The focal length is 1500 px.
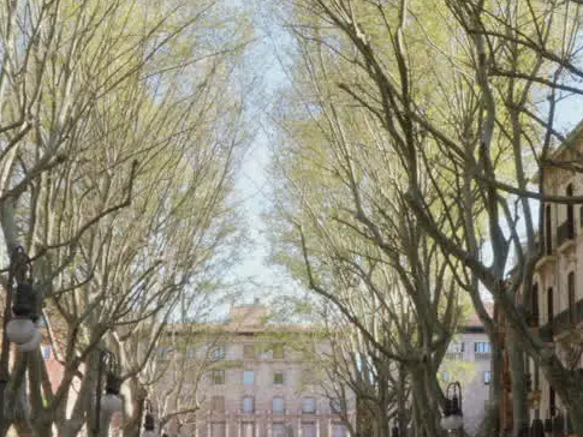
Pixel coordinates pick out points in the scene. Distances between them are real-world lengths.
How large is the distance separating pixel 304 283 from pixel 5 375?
83.1 feet

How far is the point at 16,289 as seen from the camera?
2088 cm

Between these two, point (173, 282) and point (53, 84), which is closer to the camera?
point (53, 84)

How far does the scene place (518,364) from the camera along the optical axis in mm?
30310

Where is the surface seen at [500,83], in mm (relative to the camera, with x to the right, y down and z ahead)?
(3540, -2289, 25350)

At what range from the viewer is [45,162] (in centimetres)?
2109

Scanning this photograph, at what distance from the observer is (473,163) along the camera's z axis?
827 inches

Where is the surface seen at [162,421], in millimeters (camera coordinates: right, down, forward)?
(-5113, 8111, 59886)

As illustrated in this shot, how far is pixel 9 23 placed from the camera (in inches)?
859

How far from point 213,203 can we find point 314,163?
361 centimetres

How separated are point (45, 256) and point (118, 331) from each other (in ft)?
48.6

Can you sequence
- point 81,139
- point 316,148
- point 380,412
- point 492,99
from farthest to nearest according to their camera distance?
point 380,412 → point 316,148 → point 81,139 → point 492,99

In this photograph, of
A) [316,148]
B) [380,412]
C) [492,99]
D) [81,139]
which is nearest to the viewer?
[492,99]

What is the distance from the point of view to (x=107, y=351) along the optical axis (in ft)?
125

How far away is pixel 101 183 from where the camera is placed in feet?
106

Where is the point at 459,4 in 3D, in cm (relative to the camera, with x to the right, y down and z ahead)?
(231, -294, 2058)

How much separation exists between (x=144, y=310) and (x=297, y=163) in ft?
18.1

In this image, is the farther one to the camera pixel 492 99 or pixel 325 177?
pixel 325 177

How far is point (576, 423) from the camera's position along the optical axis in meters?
24.1

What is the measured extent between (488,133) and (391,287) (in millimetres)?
18543

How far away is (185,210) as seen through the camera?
38205 mm

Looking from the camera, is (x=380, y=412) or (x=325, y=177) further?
(x=380, y=412)

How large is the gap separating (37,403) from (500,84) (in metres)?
11.8
